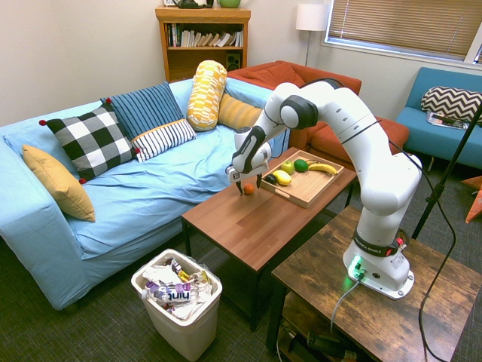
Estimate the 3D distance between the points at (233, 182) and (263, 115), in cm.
42.4
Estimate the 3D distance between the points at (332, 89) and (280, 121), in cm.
20.1
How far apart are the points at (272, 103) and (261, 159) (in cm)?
26.9
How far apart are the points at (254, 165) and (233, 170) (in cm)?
18.3
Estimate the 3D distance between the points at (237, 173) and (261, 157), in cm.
20.0
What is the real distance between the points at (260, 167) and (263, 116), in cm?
38.7
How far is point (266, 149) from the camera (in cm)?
121.9
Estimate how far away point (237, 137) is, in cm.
125.0
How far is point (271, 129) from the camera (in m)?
1.040
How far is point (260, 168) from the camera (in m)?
1.397
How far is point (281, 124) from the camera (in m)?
1.025
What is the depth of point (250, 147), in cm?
111.0
